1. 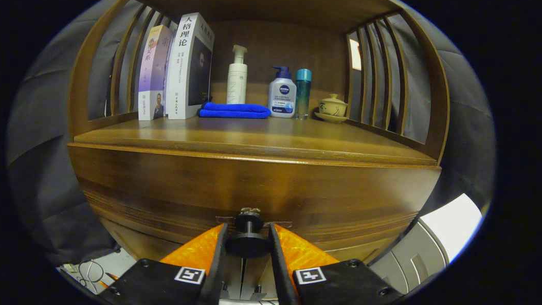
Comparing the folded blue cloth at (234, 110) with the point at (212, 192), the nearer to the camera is the point at (212, 192).
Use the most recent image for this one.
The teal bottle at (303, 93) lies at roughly 362 millimetres from the camera.
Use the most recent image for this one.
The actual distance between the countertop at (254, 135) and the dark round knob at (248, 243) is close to 115 millimetres.
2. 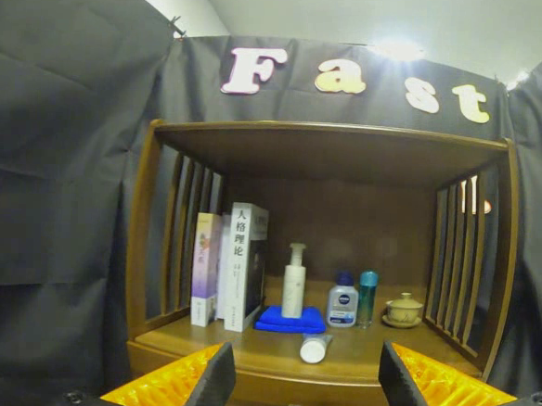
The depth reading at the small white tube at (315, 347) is 383 millimetres.
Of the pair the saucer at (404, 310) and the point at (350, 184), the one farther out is the point at (350, 184).
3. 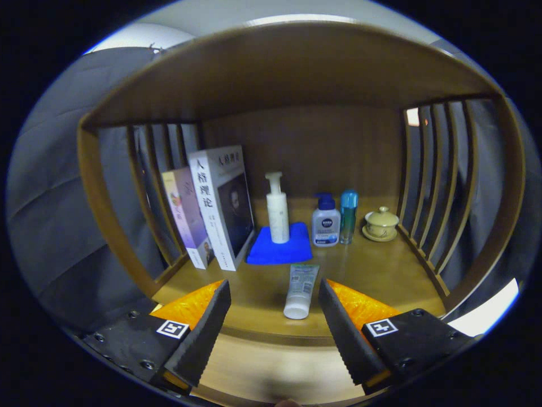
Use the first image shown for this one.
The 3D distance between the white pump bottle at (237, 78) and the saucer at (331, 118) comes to 243 millimetres.
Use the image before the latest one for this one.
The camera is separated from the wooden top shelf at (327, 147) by 472 millimetres.
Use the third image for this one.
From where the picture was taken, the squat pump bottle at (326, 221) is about 361 millimetres away.
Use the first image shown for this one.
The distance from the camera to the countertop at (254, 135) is 169 millimetres.
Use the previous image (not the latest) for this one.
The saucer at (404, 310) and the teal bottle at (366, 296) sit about 90 millimetres from each other.
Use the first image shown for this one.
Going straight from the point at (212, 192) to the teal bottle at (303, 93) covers 324 millimetres.
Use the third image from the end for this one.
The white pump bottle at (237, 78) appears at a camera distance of 328 millimetres.
